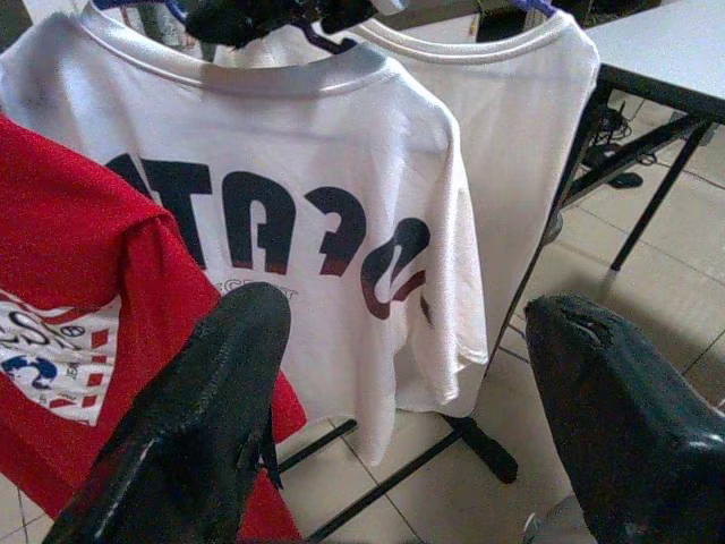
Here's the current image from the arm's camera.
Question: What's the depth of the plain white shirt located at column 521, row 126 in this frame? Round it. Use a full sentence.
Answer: The z-distance from the camera to the plain white shirt located at column 521, row 126 is 44 centimeters.

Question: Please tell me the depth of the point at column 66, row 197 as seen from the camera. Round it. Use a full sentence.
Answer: The depth of the point at column 66, row 197 is 24 centimeters.

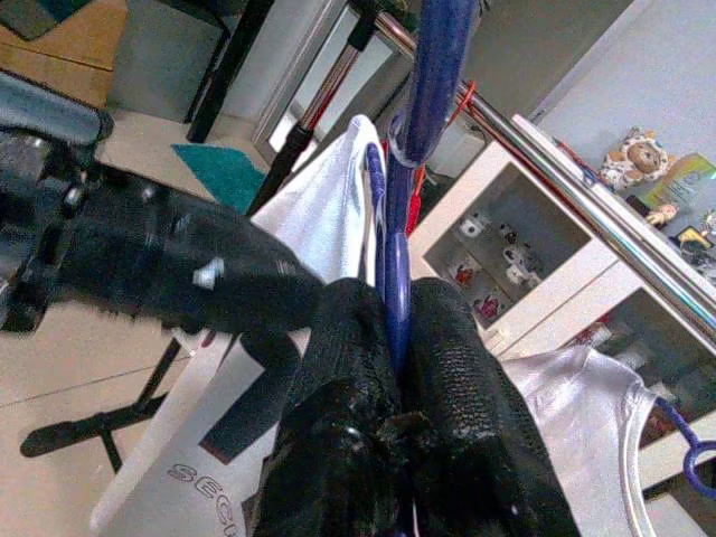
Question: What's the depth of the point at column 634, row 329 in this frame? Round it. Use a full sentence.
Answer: The z-distance from the camera to the point at column 634, row 329 is 90 centimeters.

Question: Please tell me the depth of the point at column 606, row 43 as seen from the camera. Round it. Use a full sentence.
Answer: The depth of the point at column 606, row 43 is 110 centimeters.

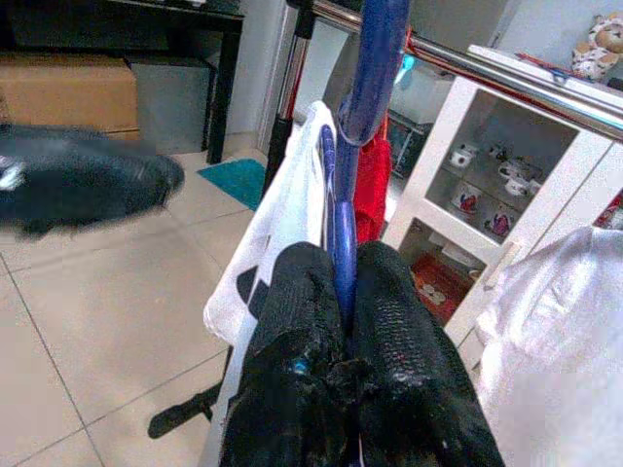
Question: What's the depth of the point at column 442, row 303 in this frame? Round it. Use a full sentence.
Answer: The z-distance from the camera to the point at column 442, row 303 is 123 centimeters.

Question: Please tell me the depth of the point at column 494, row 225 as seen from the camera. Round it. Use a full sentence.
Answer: The depth of the point at column 494, row 225 is 103 centimeters.

